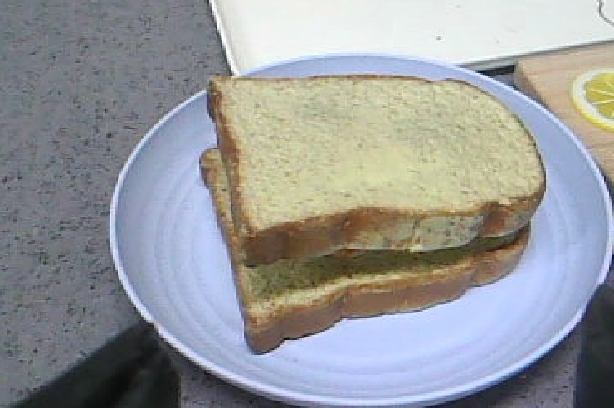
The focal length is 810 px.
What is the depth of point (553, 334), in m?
0.320
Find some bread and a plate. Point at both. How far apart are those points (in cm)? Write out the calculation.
Bread: pixel (365, 163), depth ~ 33.9 cm
Plate: pixel (399, 362), depth ~ 33.5 cm
Offset across the image ~ 8.3 cm
Depth offset = 33.9 - 33.5 = 0.4 cm
Distance = sqrt(offset across the image**2 + depth offset**2) = sqrt(8.3**2 + 0.4**2) = 8.3 cm
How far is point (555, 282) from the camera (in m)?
0.362
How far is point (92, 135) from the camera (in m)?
0.438
